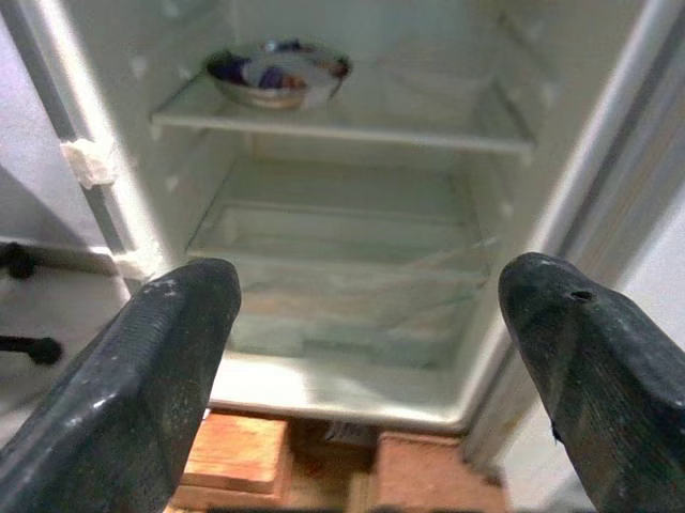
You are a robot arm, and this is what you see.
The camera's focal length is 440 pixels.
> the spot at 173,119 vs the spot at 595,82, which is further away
the spot at 173,119
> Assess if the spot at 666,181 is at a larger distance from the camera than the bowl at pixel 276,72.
no
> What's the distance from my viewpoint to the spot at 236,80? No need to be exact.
450 millimetres
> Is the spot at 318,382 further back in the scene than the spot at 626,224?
yes
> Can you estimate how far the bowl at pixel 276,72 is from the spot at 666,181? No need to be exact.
365 millimetres
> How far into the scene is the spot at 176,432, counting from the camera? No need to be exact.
70 millimetres
